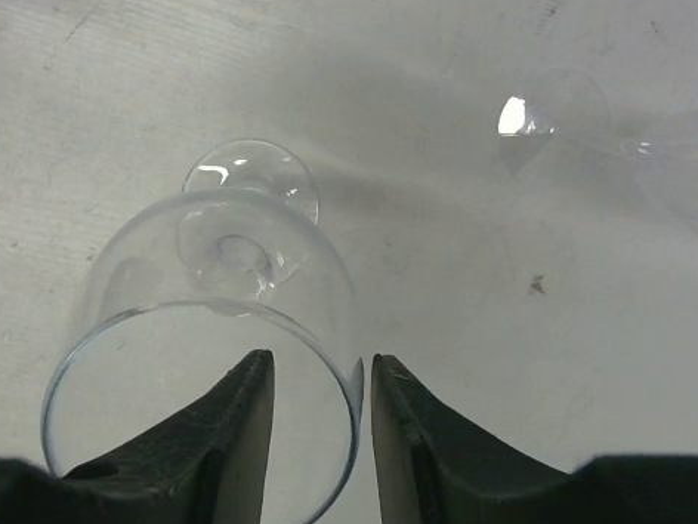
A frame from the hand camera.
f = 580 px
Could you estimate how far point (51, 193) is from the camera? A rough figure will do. 28 cm
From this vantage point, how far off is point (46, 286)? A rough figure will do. 29 cm
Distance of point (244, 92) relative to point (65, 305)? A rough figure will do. 14 cm
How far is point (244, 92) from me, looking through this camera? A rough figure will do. 28 cm
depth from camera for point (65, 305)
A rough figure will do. 30 cm
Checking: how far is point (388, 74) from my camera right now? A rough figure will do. 28 cm
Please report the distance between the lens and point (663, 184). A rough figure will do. 32 cm
